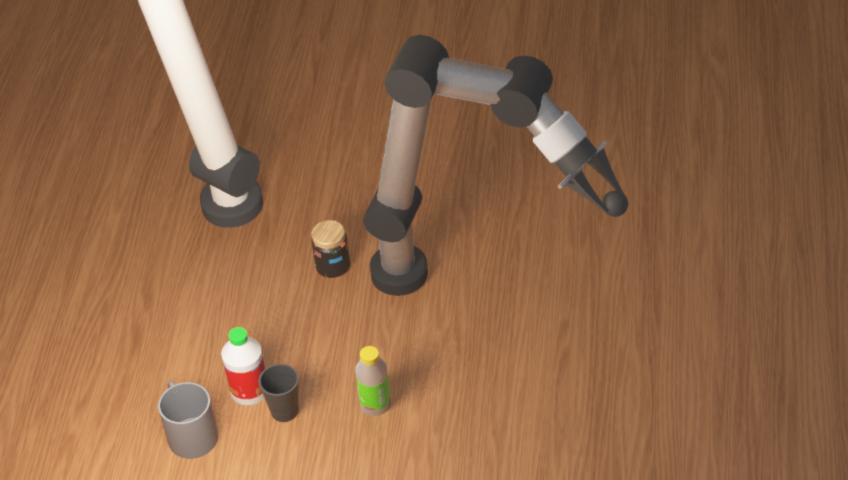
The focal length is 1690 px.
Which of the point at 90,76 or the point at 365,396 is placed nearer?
the point at 365,396

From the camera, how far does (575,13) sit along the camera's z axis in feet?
11.525

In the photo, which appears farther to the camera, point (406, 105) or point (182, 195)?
point (182, 195)

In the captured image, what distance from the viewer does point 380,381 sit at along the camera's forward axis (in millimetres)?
2776

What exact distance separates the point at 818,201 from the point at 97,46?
150.7 centimetres

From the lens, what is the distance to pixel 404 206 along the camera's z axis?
113.15 inches

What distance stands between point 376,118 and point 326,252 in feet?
1.423

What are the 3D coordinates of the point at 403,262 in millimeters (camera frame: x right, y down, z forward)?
(-36, 40, 2979)

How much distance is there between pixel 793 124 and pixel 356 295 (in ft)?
3.030

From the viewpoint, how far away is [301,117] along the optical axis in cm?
334.4

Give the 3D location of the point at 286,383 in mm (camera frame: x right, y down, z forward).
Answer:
(-231, 241, 2837)

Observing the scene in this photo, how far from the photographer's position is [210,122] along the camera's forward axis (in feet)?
9.713

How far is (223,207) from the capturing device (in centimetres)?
313.9

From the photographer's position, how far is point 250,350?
279.3 cm

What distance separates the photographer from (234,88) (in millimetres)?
3413

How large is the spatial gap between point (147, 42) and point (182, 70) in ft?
2.346

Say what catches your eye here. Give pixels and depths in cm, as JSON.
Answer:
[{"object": "ball", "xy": [615, 203], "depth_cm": 269.8}, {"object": "jar", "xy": [330, 249], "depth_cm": 299.4}]

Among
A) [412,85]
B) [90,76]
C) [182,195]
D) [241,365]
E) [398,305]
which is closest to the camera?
[412,85]
